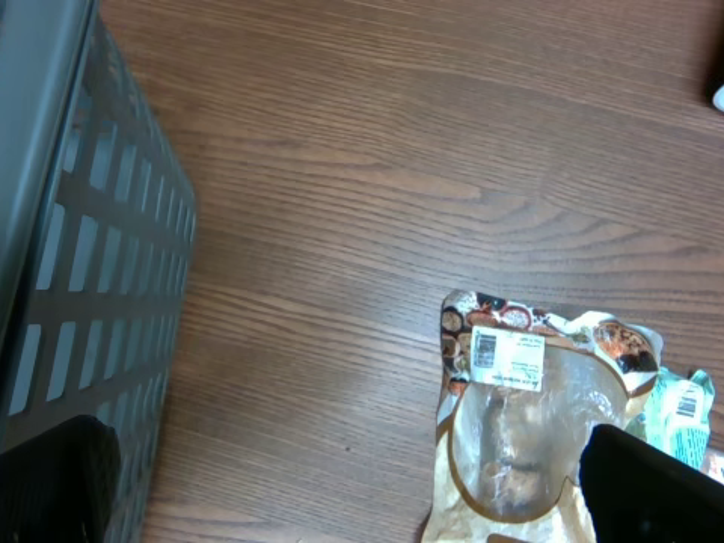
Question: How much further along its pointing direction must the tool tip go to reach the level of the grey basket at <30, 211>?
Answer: 0.024 m.

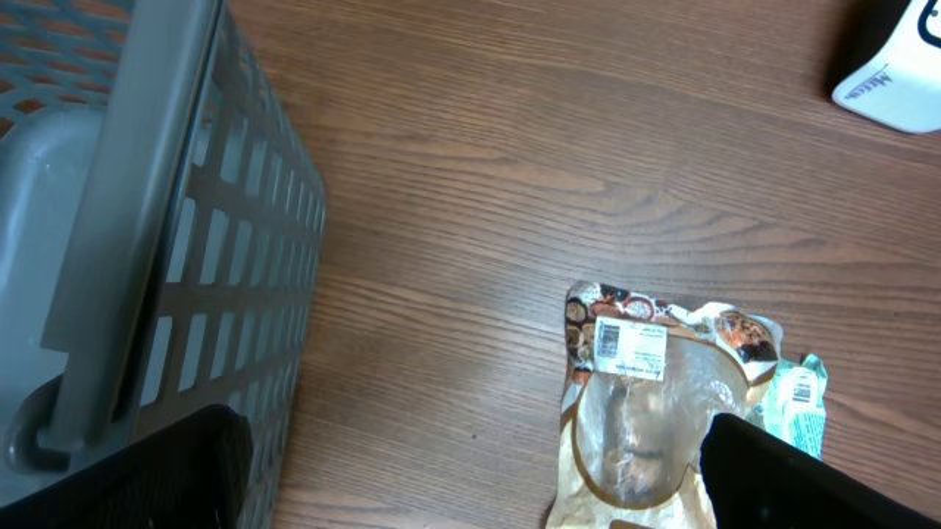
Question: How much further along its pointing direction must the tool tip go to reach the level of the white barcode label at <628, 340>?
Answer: 0.211 m.

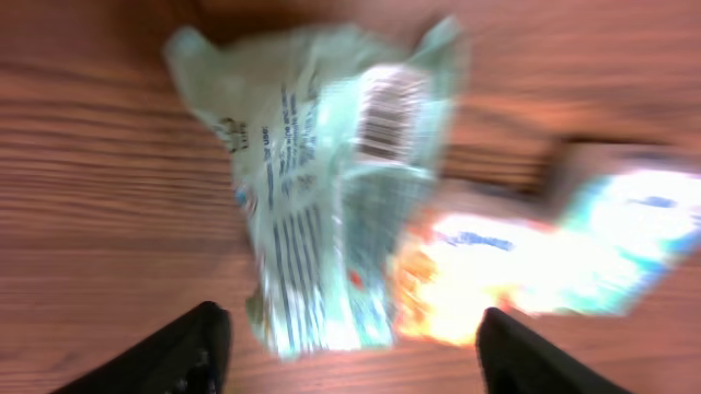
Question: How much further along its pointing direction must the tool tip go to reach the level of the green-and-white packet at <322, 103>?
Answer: 0.020 m.

